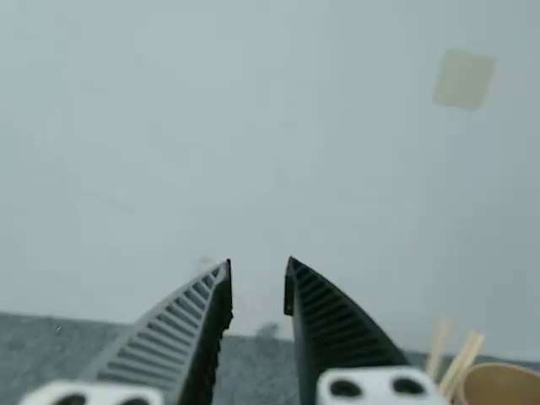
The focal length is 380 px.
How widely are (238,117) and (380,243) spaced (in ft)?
0.753

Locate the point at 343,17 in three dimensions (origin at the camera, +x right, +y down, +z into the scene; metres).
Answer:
(0.072, -0.178, 0.367)

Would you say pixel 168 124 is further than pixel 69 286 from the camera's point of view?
No

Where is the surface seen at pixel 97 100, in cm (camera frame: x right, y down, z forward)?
(-17.2, -10.3, 38.5)

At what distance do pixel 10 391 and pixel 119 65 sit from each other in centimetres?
33.5

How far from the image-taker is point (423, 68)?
15.23 inches

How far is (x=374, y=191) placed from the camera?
17.36 inches

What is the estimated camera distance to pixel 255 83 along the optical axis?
0.387 metres

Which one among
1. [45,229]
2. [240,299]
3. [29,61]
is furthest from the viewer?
[240,299]

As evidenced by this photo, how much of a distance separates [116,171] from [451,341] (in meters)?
0.494

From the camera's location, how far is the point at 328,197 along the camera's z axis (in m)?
0.443

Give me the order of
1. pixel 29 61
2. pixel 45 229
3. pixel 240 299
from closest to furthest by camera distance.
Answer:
pixel 29 61 < pixel 45 229 < pixel 240 299

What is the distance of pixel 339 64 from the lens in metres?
0.383

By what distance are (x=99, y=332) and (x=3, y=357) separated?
0.318ft

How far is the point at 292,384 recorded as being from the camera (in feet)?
1.366

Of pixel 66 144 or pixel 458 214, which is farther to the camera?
pixel 458 214

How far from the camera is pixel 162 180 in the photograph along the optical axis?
1.393ft

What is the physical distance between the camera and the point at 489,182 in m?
0.441

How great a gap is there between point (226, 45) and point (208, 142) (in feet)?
0.321

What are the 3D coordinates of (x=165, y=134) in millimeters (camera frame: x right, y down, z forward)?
(-109, -73, 403)

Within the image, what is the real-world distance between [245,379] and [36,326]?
256mm

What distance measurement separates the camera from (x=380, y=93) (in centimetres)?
39.5

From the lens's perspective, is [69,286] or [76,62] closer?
[76,62]
